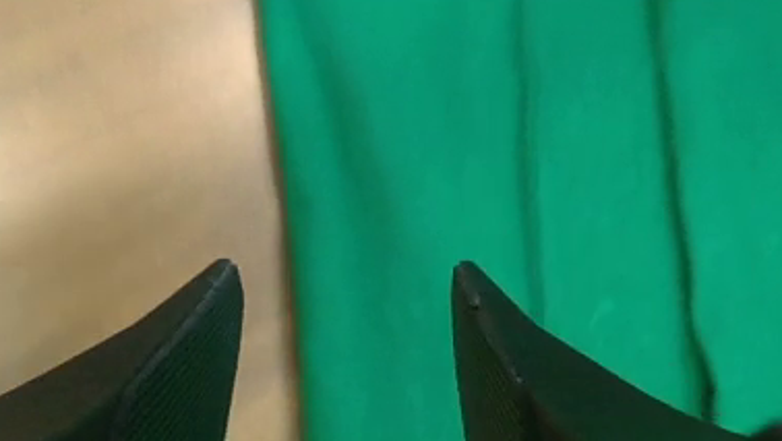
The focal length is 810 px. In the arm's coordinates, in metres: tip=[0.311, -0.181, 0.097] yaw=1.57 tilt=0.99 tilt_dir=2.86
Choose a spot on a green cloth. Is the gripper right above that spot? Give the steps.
Green cloth: at (565, 23)
Where the gripper would land: (234, 261)
Offset right in the picture ≈ 0.112 m
Offset up in the picture ≈ 0.077 m
Picture right, in the arm's axes = (cos(yaw), sin(yaw)) = (cos(1.57), sin(1.57)) = (0.001, 1.000)
Picture up, in the arm's axes = (-sin(yaw), cos(yaw)) = (-1.000, 0.001)
Move = offset right × picture right + offset up × picture up = 0.112 × (0.001, 1.000) + 0.077 × (-1.000, 0.001) = (-0.077, 0.112) m
New position = tip + move = (0.311, -0.181) + (-0.077, 0.112) = (0.234, -0.069) m
Length of the move = √((-0.077)² + 0.112²) = 0.136 m
Lined up (within 0.02 m)? 0.136 ≥ 0.02, so no
